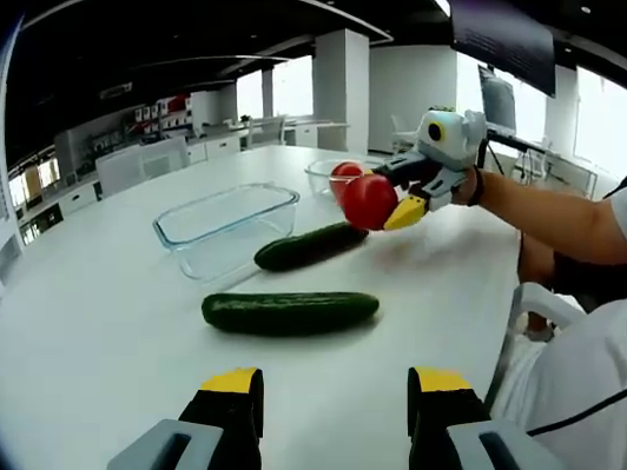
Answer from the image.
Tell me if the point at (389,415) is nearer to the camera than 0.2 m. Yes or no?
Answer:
yes
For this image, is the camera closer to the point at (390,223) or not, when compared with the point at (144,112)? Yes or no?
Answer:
yes
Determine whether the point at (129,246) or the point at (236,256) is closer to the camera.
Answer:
point at (236,256)
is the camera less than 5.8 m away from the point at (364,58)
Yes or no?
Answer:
yes
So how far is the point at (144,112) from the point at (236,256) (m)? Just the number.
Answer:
7.030
